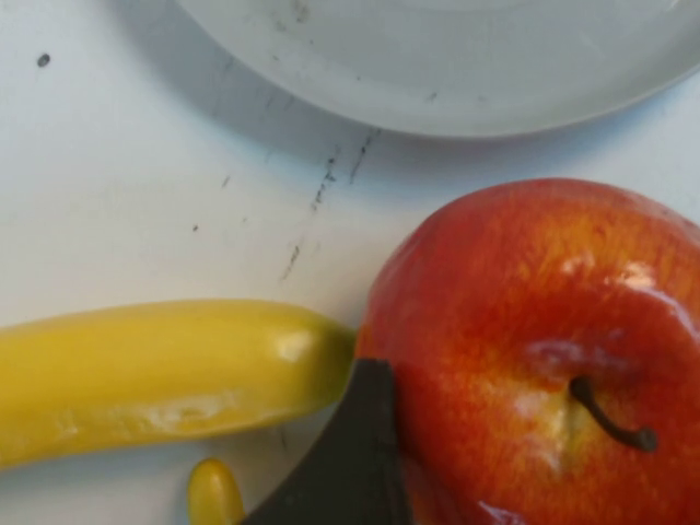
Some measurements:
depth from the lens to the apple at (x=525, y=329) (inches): 4.0
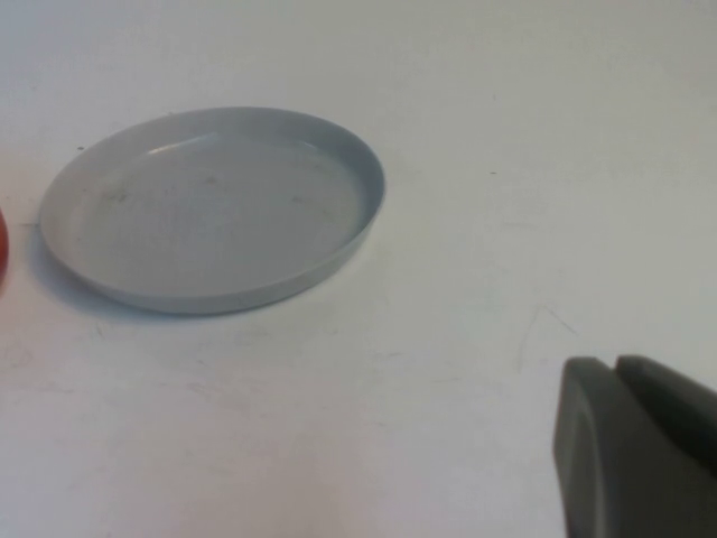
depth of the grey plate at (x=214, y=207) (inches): 15.7
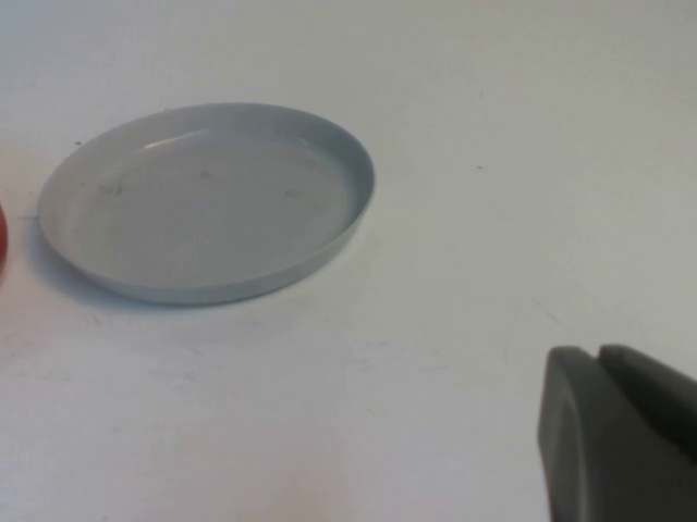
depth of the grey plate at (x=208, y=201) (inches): 15.7
